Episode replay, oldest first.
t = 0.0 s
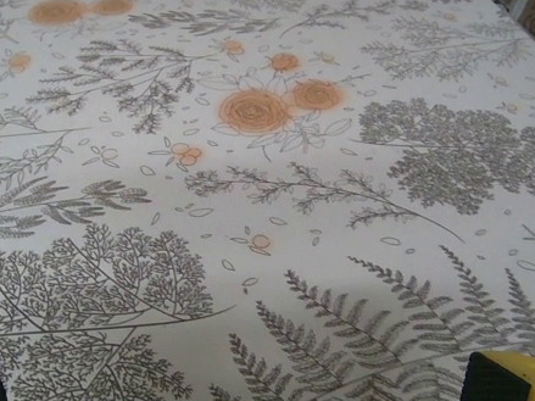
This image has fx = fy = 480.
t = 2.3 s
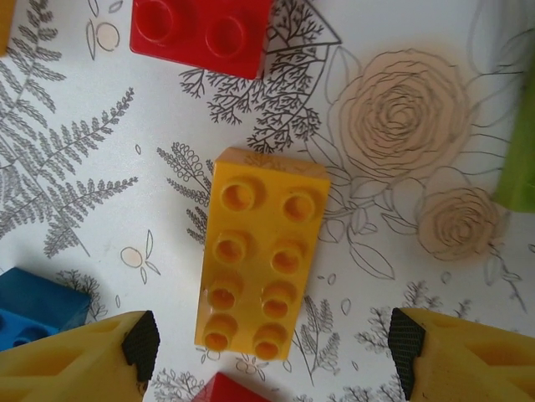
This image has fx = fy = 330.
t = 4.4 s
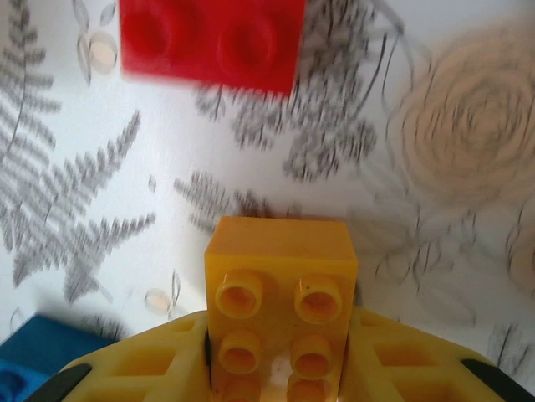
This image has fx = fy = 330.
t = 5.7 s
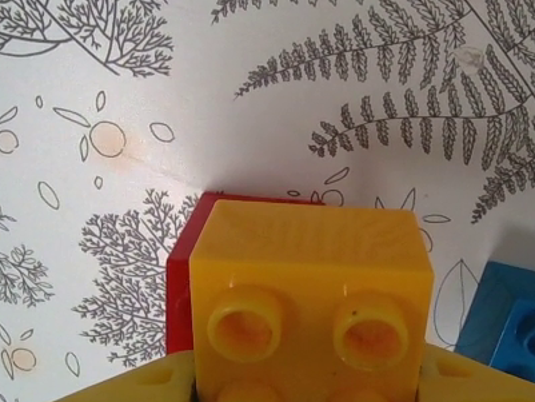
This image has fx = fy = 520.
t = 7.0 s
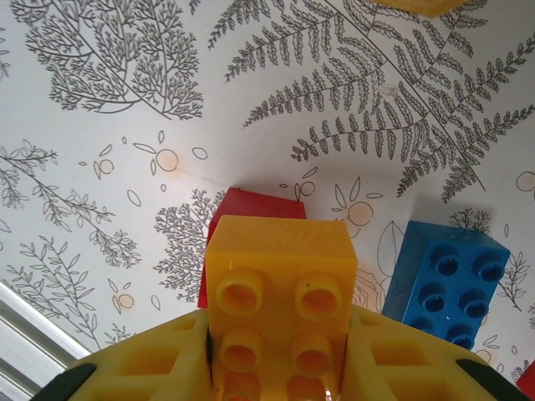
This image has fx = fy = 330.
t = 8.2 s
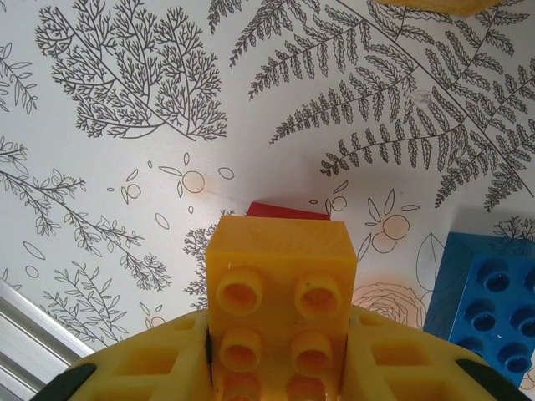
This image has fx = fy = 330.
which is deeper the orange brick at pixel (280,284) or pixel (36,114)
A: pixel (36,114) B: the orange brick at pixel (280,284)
A
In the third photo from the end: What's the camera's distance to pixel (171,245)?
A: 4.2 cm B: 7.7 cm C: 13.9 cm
C
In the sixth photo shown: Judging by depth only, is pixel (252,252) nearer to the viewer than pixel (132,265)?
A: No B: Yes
B
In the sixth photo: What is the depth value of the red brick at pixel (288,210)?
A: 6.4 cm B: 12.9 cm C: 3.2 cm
B
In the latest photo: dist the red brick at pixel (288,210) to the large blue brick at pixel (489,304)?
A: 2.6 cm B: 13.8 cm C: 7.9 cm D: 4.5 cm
C
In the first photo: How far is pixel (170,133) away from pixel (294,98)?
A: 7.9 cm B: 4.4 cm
A
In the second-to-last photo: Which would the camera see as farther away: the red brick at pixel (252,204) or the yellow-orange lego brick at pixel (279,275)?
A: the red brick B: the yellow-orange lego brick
A
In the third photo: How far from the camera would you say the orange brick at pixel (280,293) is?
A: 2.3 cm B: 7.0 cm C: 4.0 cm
B
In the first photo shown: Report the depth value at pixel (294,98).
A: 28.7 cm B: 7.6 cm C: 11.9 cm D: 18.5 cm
A
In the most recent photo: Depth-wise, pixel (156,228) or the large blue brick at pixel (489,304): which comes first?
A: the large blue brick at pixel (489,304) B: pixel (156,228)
A
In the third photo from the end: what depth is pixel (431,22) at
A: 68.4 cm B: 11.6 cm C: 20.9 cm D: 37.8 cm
B
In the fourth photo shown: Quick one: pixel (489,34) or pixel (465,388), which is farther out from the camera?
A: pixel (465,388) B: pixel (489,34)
B
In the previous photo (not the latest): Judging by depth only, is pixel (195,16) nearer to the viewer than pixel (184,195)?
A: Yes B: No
A
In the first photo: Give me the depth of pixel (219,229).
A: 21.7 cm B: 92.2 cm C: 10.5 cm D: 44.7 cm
A
